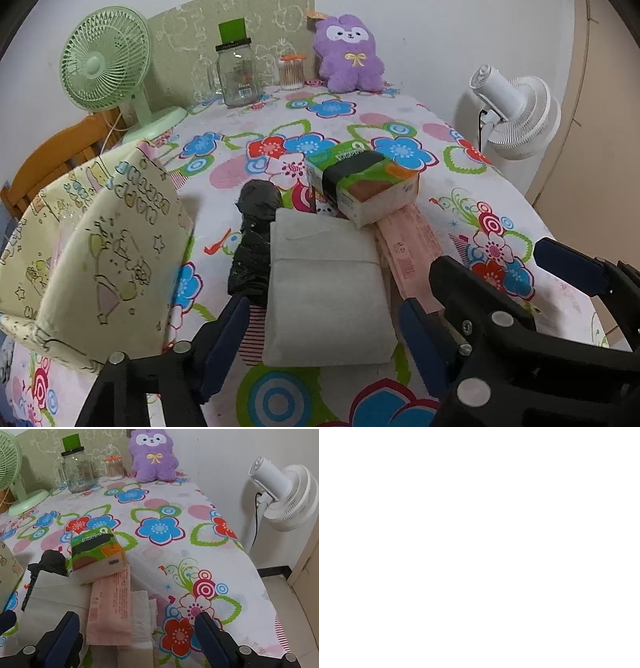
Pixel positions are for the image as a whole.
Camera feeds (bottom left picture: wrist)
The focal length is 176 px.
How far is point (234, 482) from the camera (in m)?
0.579
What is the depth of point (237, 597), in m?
0.175
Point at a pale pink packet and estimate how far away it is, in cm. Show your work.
Position in the image: (111, 609)
Opposite edges: (89, 605), (130, 605)
Span in the image = 130 - 89 = 41 px
Real span ≈ 3.9 cm
Depth = focal length × real span / span in the image = 176 × 3.9 / 41 = 16.7 cm
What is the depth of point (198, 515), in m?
0.306
